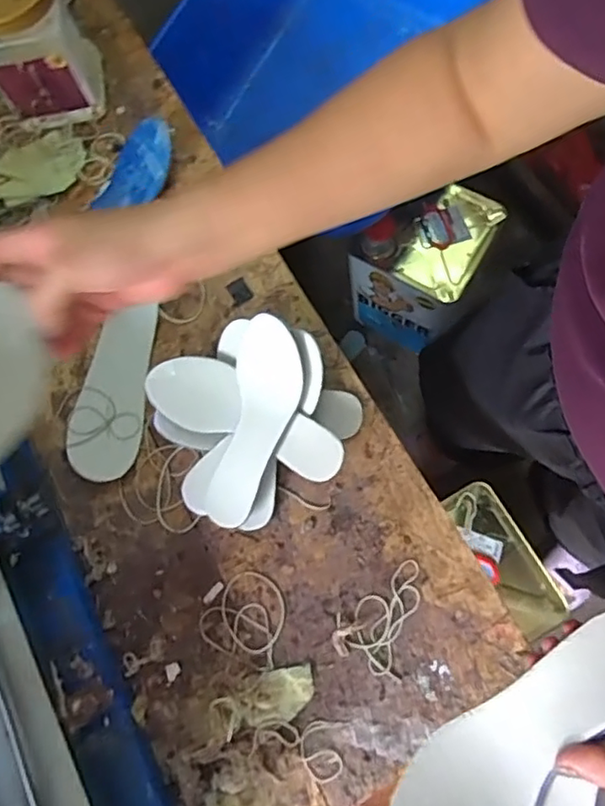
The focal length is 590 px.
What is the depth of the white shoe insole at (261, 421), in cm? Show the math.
Edges: (281, 320), (235, 528)
Real span: about 21.9 cm
Span in the image = sqrt((281 - 235)^2 + (528 - 320)^2) = 213 px
Distance from the camera = focal length * real span / span in the image = 590 * 21.9 / 213 = 60.7 cm
